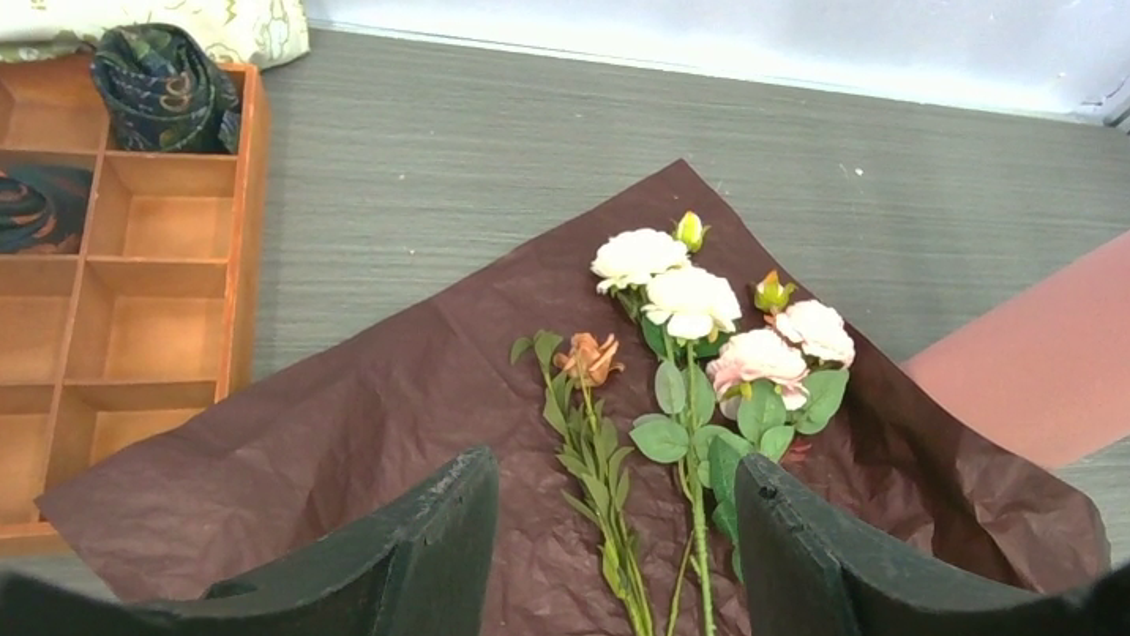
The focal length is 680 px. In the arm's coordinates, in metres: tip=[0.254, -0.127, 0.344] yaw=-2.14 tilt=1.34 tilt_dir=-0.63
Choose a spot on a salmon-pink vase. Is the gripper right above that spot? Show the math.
Salmon-pink vase: at (1124, 340)
Spot straight below the gripper: (491, 633)
Gap right in the image ≈ 0.291 m
Gap up in the image ≈ 0.124 m
Image right, in the arm's axes = (cos(yaw), sin(yaw)) = (cos(-2.14), sin(-2.14)) = (-0.539, -0.842)
Image up, in the arm's axes = (-sin(yaw), cos(yaw)) = (0.842, -0.539)
Move = gap right × image right + gap up × image up = 0.291 × (-0.539, -0.842) + 0.124 × (0.842, -0.539) = (-0.052, -0.312) m
Target = tip + move = (0.254, -0.127) + (-0.052, -0.312) = (0.202, -0.439) m
Distance to move = √((-0.052)² + (-0.312)²) = 0.316 m
Lined up (within 0.02 m)? 0.316 ≥ 0.02, so no
